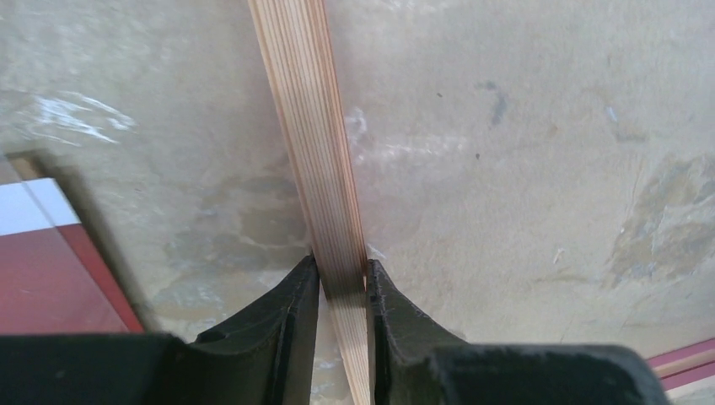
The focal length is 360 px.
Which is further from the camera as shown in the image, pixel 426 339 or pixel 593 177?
pixel 593 177

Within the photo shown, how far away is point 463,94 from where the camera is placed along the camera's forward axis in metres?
0.130

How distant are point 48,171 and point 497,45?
0.152m

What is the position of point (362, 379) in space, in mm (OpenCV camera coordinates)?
(0, 86, 179)

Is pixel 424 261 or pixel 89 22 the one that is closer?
pixel 89 22

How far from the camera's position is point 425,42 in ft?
0.388

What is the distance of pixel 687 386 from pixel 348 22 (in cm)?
37.8

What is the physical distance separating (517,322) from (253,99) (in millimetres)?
182

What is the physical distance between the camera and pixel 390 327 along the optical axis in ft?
0.257

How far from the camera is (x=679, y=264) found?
0.698 feet

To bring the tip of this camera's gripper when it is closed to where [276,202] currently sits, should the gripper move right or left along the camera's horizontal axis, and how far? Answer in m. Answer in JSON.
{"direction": "left", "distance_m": 0.024}

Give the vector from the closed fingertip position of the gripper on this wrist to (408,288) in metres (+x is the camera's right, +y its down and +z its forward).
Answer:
(0.030, 0.015, 0.024)

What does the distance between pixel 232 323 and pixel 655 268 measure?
0.238m

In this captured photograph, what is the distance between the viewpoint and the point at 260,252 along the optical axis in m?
0.144

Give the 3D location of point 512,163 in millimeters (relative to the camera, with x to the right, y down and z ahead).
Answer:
(62, -18, 150)

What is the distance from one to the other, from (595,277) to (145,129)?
22.6cm

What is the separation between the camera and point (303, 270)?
12.4 centimetres

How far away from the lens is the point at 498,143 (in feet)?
0.471

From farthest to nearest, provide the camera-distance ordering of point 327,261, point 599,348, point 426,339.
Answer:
point 327,261 → point 426,339 → point 599,348

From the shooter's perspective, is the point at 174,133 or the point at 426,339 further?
the point at 174,133

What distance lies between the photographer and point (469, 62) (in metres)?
0.125

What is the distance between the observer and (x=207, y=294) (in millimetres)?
149

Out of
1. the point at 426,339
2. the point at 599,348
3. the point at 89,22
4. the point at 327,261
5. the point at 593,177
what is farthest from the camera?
the point at 593,177

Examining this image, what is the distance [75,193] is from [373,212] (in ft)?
0.338

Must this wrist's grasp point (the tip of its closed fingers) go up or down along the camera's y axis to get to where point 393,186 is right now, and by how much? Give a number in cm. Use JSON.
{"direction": "up", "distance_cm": 3.2}

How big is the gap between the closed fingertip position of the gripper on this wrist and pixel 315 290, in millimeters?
19

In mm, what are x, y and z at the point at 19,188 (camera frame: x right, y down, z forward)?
(-103, -5, 107)
